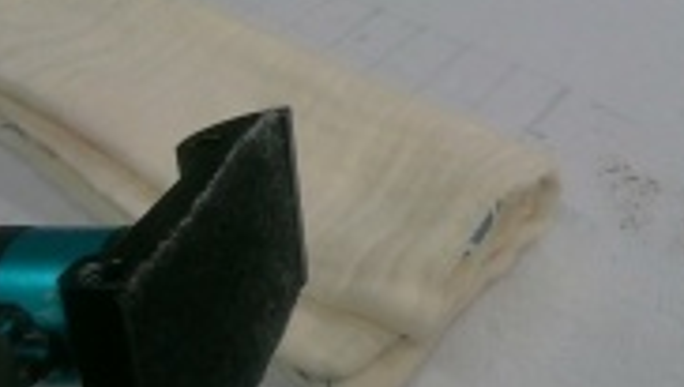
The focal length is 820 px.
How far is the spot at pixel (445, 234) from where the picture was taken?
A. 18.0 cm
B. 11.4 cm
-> A. 18.0 cm
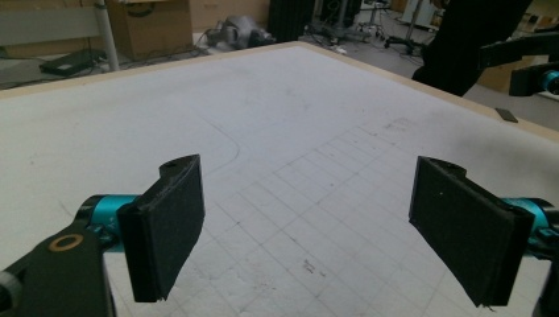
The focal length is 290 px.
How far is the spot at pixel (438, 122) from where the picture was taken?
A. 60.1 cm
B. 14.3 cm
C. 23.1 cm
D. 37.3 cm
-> D. 37.3 cm
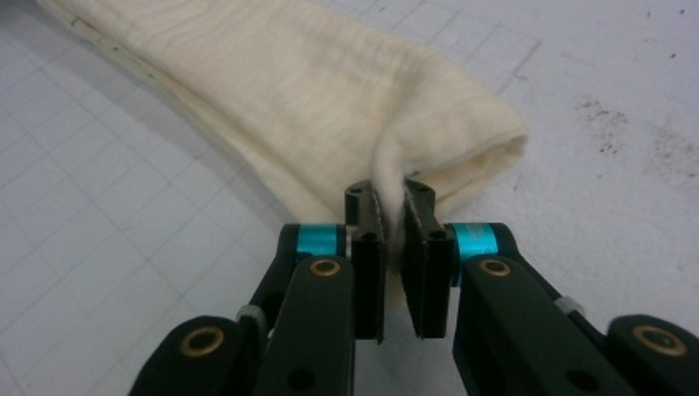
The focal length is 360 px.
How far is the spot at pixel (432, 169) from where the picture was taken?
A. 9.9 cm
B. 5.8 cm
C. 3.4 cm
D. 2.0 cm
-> A. 9.9 cm
